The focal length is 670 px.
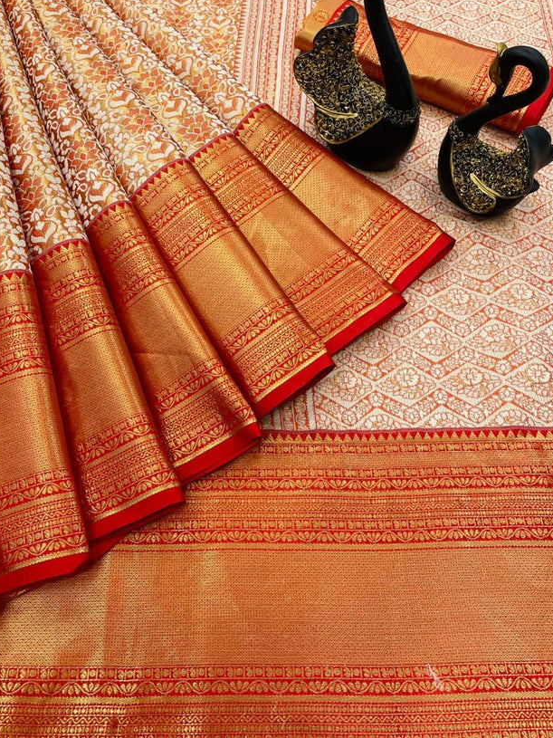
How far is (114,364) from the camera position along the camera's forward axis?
103 cm

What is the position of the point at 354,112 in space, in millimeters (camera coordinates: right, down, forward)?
(150, -494, 1271)

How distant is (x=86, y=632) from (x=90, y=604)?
1.5 inches

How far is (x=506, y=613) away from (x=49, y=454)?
0.69m

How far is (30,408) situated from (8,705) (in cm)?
40

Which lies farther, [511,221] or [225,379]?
[511,221]

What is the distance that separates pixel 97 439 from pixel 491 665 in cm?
64

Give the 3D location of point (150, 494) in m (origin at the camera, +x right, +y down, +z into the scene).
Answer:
(-0.18, 0.18, 0.97)

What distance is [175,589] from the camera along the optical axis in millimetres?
968

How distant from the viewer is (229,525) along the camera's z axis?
3.34ft

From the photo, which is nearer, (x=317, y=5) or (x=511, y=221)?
(x=511, y=221)

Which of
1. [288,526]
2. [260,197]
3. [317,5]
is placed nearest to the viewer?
[288,526]

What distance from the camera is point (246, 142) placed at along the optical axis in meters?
1.35

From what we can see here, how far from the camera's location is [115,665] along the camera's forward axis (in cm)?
92

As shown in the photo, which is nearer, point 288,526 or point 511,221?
point 288,526

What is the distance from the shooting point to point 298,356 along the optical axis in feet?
3.48

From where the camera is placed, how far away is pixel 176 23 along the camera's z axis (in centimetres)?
172

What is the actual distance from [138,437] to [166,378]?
116 mm

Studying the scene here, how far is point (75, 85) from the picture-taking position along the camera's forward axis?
133 centimetres

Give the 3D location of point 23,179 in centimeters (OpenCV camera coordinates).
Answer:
(-45, -34, 118)

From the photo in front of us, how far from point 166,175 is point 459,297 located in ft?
1.94

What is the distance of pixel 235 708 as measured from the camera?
0.89 meters

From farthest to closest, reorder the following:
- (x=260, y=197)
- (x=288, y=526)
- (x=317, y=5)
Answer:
(x=317, y=5) > (x=260, y=197) > (x=288, y=526)
